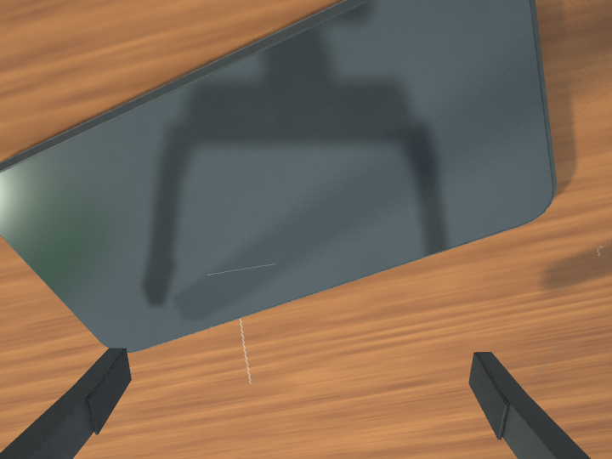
How far does the hand need to go straight ahead to be even with point (x=10, y=110)?

10 millimetres.

Would moving the gripper 20 millimetres in its pointing direction leave it still before point (x=32, y=53)?

No.

how should u move the fingers to reach the phone (side, height, depth)

Left: 2 millimetres, up: 60 millimetres, forward: 5 millimetres.

